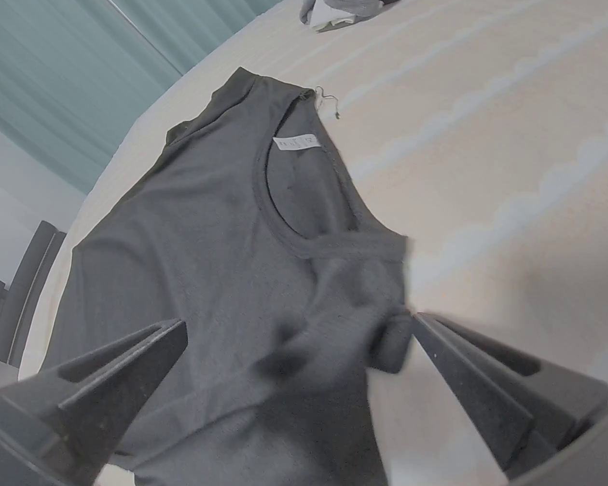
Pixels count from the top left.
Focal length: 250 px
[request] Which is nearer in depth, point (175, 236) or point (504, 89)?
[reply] Closer: point (504, 89)
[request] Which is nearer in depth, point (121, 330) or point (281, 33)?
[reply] Closer: point (121, 330)
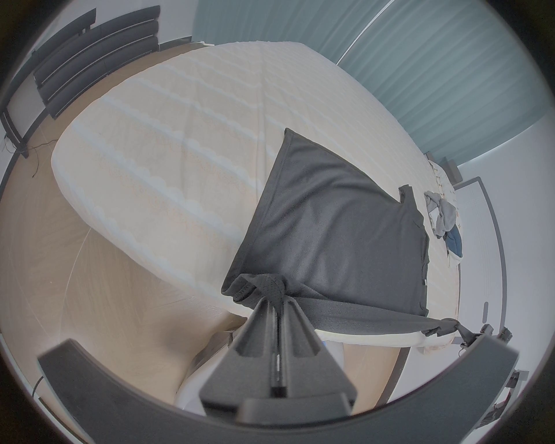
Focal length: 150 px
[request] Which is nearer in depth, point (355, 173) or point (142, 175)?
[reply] Closer: point (142, 175)
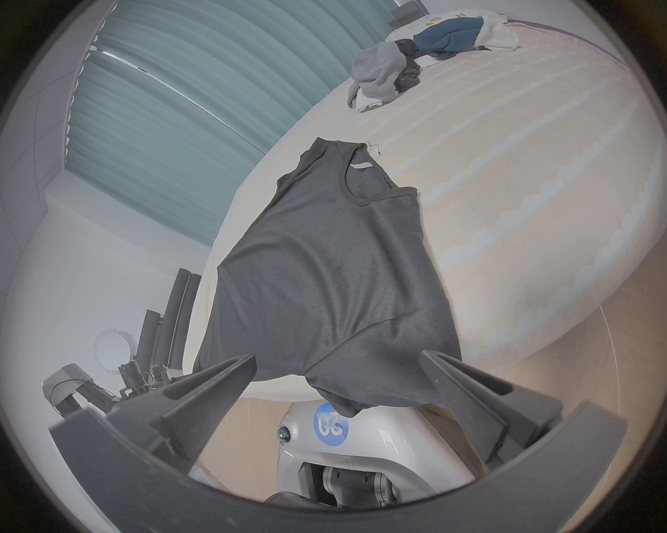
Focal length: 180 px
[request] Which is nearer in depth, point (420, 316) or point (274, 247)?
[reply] Closer: point (420, 316)
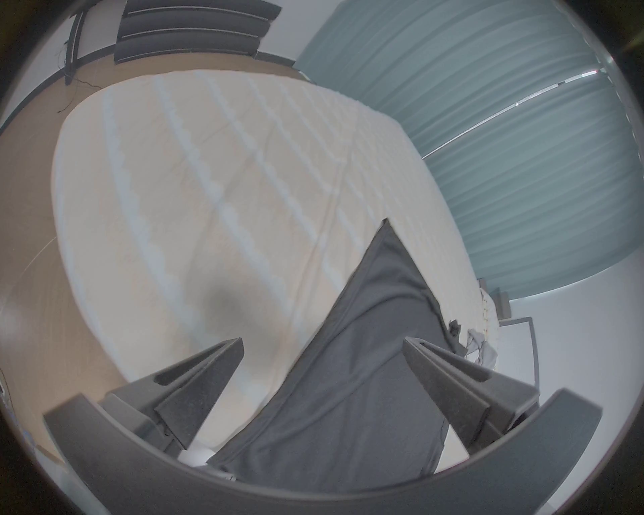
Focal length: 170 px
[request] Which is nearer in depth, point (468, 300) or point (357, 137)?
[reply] Closer: point (357, 137)
